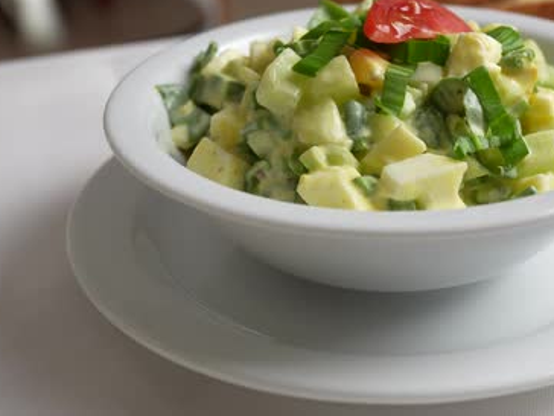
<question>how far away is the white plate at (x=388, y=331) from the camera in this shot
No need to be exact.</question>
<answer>The white plate at (x=388, y=331) lies at roughly 38 cm from the camera.</answer>
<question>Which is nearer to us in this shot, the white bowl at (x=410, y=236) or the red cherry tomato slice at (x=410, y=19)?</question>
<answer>The white bowl at (x=410, y=236) and the red cherry tomato slice at (x=410, y=19) differ in depth, and the closer of them is the white bowl.</answer>
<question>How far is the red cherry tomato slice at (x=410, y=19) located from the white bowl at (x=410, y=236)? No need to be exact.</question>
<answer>Measured in 3D, the distance from the red cherry tomato slice at (x=410, y=19) to the white bowl at (x=410, y=236) is 10 cm.</answer>
